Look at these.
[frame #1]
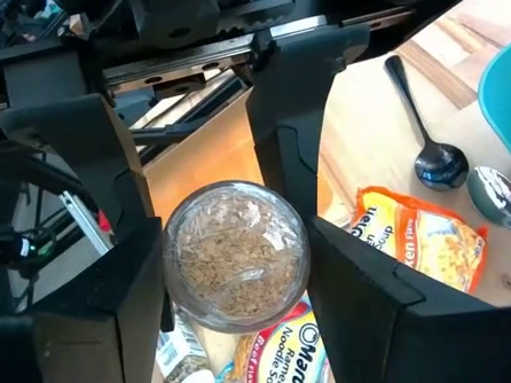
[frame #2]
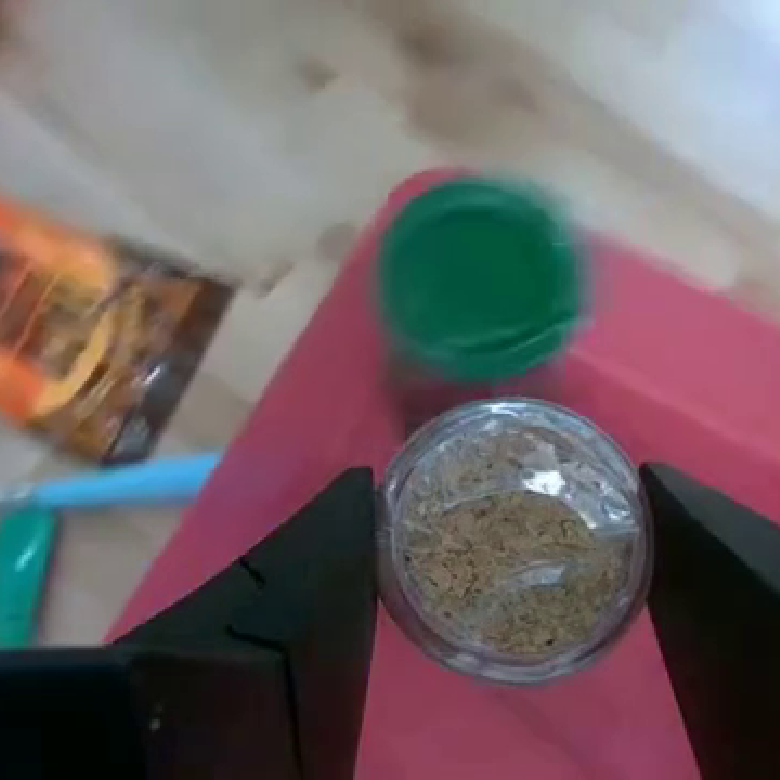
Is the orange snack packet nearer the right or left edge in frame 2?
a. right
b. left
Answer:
b.
